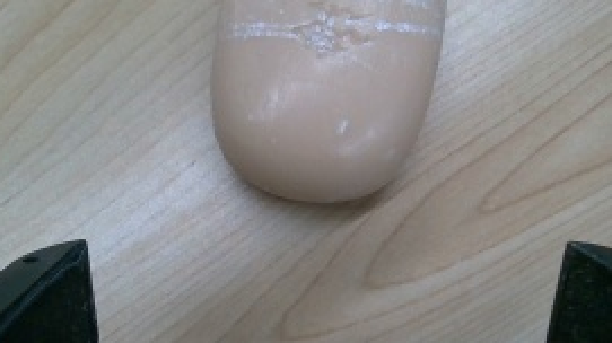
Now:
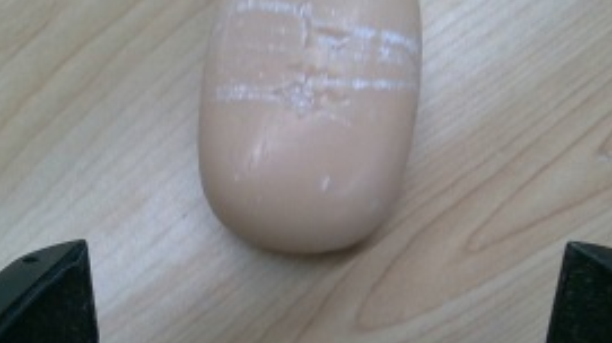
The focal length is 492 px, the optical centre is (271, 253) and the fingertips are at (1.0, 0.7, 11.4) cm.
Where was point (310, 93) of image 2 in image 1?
[331, 33]
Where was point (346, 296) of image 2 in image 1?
[357, 251]
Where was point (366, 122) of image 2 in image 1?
[388, 66]
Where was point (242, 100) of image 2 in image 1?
[260, 37]
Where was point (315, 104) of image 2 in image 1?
[335, 45]
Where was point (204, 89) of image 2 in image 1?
[219, 29]
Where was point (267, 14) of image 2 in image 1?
out of view
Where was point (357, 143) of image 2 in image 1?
[378, 87]
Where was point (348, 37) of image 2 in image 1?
out of view
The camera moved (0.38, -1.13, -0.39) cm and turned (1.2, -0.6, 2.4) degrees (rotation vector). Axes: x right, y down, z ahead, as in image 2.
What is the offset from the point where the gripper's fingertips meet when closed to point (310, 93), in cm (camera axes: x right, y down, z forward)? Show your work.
Same point in image 1: (331, 33)
Lens distortion: small
Corrected for the turn = (331, 33) rotated by (-1.2, 0.6, -2.4) degrees = (327, 43)
Shift in y = 43 - 93 = -50 px
Pixels from centre = 43 - 253 = -210 px
Depth = (focal length * move down - pixels from centre * move ahead) / shift = (492 * (-1.13) - (-210) * (-0.39)) / (-50) = (-555.96 - 81.9) / (-50) = -637.86 / (-50) = 12.8 cm
Right of the camera = (x - centre x) * depth / focal length = (310 - 271) * 12.8 / 492 = 1.0 cm
Down from the camera = (y - centre y) * depth / focal length = (93 - 253) * 12.8 / 492 = -4.2 cm
From the fingertips = (right, down, depth) - fingertips = (1.0, -4.2, 12.8) - (1.0, 0.7, 11.4) = (0.0, -4.9, 1.4) cm
Is that point where the fingertips would close? no
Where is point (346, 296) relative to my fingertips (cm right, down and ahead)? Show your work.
Same point in image 1: (357, 251)
Lens distortion: small
Corrected for the turn = (357, 251) rotated by (-1.2, 0.6, -2.4) degrees = (362, 258)
Shift in y = 258 - 296 = -38 px
Pixels from centre = 258 - 253 = 5 px
Depth = (focal length * move down - pixels from centre * move ahead) / shift = (492 * (-1.13) - 5 * (-0.39)) / (-38) = (-555.96 - (-1.95)) / (-38) = -554.01 / (-38) = 14.6 cm
Right of the camera = (x - centre x) * depth / focal length = (346 - 271) * 14.6 / 492 = 2.2 cm
Down from the camera = (y - centre y) * depth / focal length = (296 - 253) * 14.6 / 492 = 1.3 cm
From the fingertips = (right, down, depth) - fingertips = (2.2, 1.3, 14.6) - (1.0, 0.7, 11.4) = (1.2, 0.6, 3.2) cm
Is that point where the fingertips would close? no
